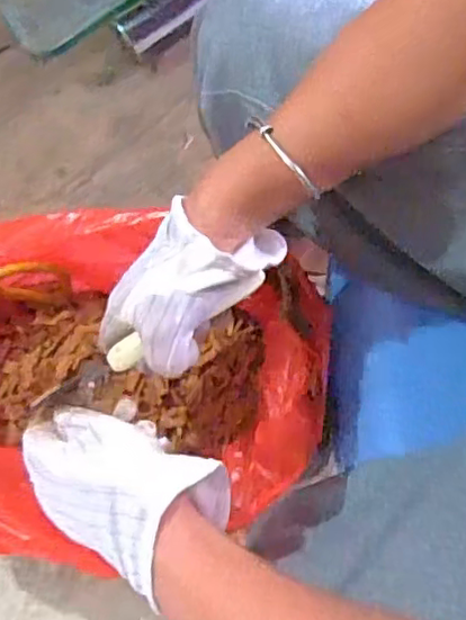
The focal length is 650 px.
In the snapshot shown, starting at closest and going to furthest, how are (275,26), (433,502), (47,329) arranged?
1. (275,26)
2. (433,502)
3. (47,329)

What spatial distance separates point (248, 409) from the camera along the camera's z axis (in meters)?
0.592

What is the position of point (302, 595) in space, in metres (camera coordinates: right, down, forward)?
(0.038, 0.139, 0.372)

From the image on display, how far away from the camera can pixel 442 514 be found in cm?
44.6

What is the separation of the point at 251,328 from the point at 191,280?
19.9cm

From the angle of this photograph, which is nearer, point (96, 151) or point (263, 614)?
point (263, 614)

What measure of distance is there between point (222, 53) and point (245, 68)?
2.0 cm

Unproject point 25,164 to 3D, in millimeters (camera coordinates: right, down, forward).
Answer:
(-303, -222, 980)

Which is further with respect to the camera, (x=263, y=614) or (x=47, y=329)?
(x=47, y=329)

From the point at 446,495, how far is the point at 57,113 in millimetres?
782

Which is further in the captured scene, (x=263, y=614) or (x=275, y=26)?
(x=275, y=26)

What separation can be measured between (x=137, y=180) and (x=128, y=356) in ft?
1.983

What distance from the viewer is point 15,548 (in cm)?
47.0

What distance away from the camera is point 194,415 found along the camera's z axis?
586 mm

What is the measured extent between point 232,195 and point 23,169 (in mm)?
692

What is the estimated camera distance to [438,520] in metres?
0.442

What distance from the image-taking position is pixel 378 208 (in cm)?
46.3

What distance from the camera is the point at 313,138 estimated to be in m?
0.381

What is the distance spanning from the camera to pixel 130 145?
0.978 m

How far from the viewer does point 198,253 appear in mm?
380

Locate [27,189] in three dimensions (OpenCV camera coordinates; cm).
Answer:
(-29.7, -18.5, 98.1)

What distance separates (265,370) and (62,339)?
6.57 inches

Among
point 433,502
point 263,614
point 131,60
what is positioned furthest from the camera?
point 131,60
